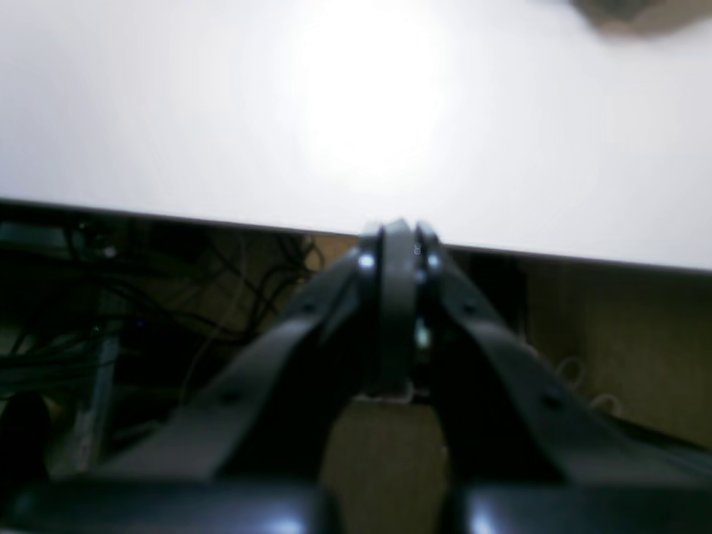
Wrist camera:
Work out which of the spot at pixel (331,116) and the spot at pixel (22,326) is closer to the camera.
spot at pixel (331,116)
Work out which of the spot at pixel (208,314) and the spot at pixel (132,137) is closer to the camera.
spot at pixel (132,137)
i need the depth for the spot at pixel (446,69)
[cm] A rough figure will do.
19
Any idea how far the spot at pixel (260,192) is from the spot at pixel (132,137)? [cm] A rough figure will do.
7
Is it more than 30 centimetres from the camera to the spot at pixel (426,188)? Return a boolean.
false
